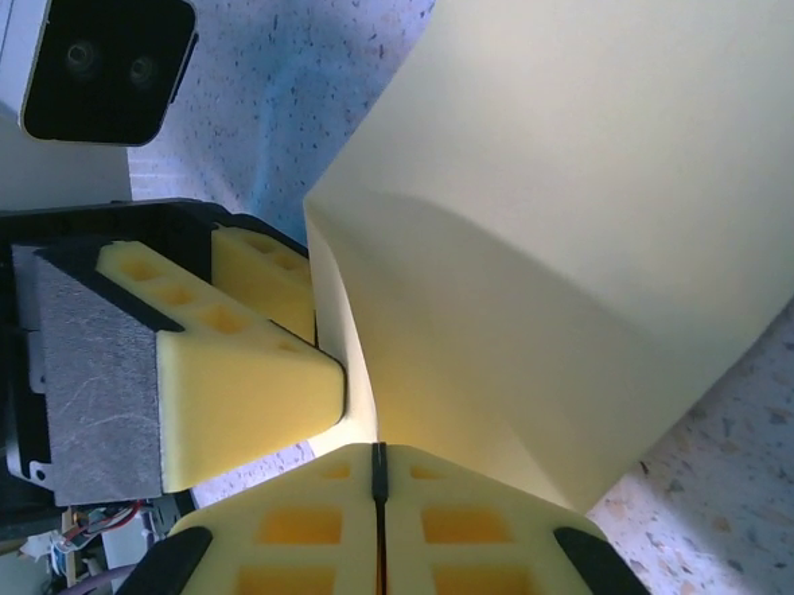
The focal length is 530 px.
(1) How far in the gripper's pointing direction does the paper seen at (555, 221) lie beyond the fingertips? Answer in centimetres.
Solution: 2.8 cm
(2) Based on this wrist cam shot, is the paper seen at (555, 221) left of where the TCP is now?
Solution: no
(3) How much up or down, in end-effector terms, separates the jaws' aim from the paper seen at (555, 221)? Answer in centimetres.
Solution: 3.7 cm up
